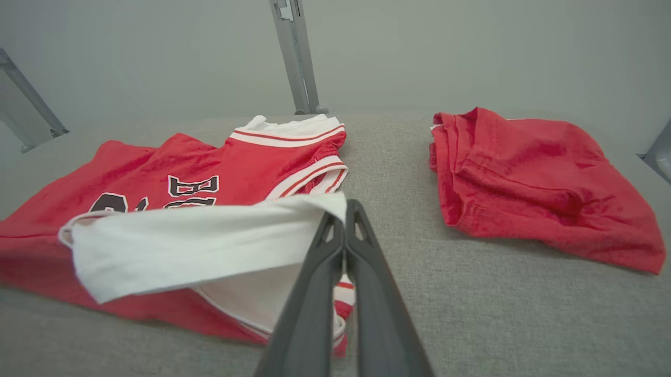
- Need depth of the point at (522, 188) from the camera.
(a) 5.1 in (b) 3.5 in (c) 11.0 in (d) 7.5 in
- (d)
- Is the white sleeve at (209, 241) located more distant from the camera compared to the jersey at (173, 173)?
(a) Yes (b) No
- (b)
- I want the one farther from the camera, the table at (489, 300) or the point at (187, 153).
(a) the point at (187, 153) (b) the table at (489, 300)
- (a)
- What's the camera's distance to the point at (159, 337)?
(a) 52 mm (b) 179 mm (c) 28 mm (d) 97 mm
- (b)
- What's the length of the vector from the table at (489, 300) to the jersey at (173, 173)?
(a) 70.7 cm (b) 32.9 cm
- (b)
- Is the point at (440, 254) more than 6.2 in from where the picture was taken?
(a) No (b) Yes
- (b)
